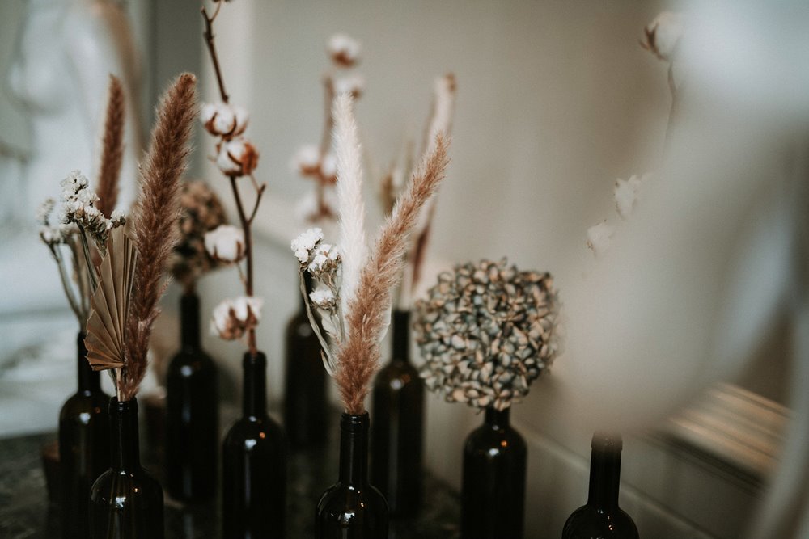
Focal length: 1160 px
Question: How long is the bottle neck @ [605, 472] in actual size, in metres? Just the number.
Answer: 0.08

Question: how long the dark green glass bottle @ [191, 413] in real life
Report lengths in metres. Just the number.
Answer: 0.28

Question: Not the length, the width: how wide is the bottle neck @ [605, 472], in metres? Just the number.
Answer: 0.03

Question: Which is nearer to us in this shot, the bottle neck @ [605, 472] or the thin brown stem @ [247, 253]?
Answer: bottle neck

